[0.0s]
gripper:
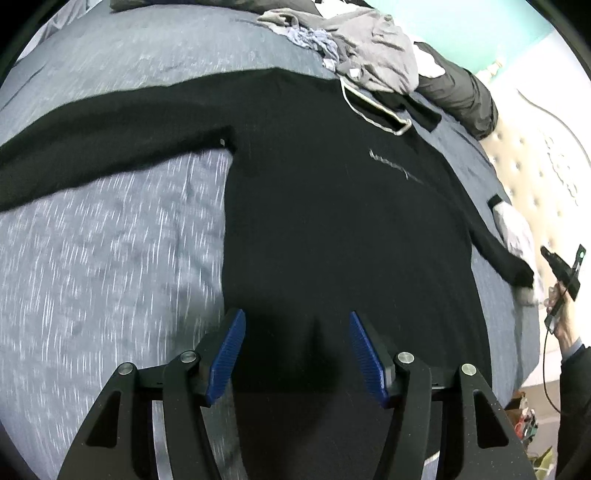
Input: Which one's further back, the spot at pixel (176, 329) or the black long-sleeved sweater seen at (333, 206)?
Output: the black long-sleeved sweater seen at (333, 206)
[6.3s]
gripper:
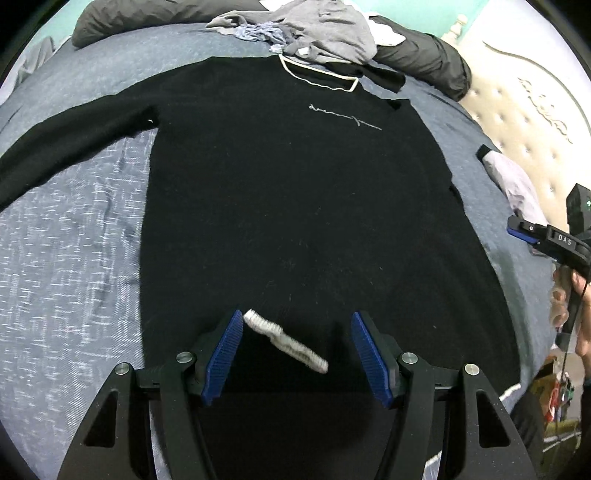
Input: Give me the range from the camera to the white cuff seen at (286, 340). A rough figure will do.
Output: 14 centimeters
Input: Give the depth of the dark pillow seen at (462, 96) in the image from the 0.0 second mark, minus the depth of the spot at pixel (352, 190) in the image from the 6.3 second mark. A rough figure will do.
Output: 41 centimeters
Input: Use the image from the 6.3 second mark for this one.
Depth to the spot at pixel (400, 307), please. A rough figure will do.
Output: 17 centimeters
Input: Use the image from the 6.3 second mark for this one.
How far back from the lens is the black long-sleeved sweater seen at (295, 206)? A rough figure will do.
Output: 19 centimeters
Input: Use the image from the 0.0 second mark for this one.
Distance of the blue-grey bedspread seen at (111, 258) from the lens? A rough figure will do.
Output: 13 centimeters
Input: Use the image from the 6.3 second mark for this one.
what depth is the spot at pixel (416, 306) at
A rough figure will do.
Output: 18 centimeters
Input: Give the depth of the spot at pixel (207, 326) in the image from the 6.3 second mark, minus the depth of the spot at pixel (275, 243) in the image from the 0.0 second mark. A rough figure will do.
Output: -6 centimeters
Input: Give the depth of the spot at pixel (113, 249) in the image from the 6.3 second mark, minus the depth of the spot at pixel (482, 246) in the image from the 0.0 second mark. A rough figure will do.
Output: -25 centimeters
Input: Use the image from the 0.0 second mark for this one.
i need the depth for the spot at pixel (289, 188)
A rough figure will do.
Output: 21 centimeters
